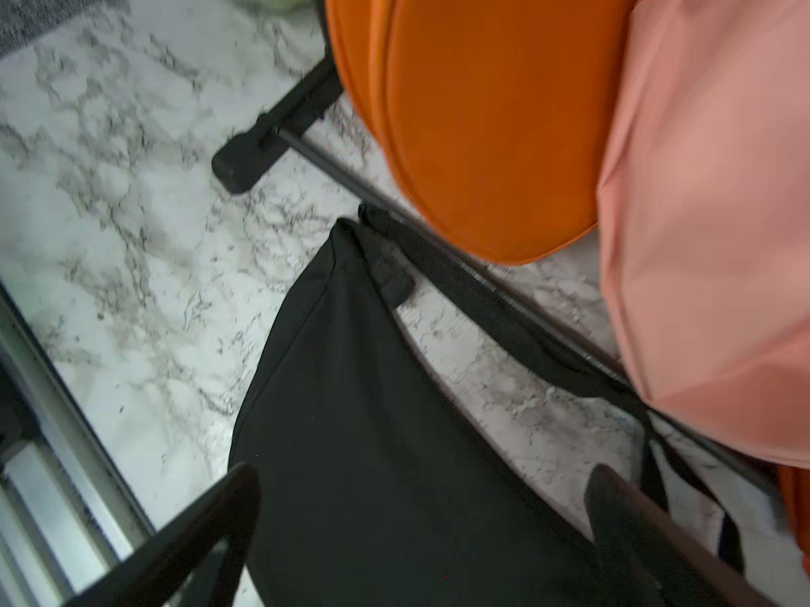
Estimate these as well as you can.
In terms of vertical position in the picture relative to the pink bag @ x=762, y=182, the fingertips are further down.
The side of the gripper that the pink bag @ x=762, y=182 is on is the right.
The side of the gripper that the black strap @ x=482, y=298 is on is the right.
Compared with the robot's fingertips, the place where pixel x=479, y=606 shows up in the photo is lower.
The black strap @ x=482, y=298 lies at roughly 28 cm from the camera.
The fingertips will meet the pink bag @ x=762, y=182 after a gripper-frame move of 12 cm to the right, 7 cm up and 7 cm forward.
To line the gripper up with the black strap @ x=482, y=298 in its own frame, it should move 4 cm to the right and 4 cm down.
